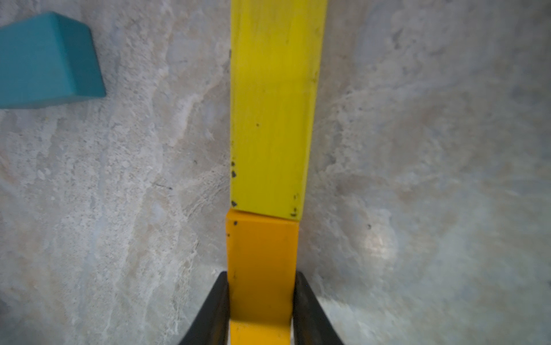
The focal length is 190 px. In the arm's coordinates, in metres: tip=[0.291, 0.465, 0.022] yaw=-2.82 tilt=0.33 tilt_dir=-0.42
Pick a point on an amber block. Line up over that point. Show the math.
Amber block: at (261, 248)
Spot straight below the gripper: (264, 282)
Gap right in the picture ~ 0.002 m
Gap up in the picture ~ 0.027 m
Picture right, in the arm's axes = (cos(yaw), sin(yaw)) = (cos(-2.82), sin(-2.82)) = (-0.949, -0.316)
Picture up, in the arm's axes = (-sin(yaw), cos(yaw)) = (0.316, -0.949)
Move = gap right * picture right + gap up * picture up = 0.002 * (-0.949, -0.316) + 0.027 * (0.316, -0.949) = (0.007, -0.026) m
Target = tip + move = (0.291, 0.465) + (0.007, -0.026) = (0.298, 0.439) m
Length of the move = sqrt(0.007**2 + (-0.026)**2) = 0.027 m
Lined up before the move (within 0.02 m)? 0.027 >= 0.02, so no
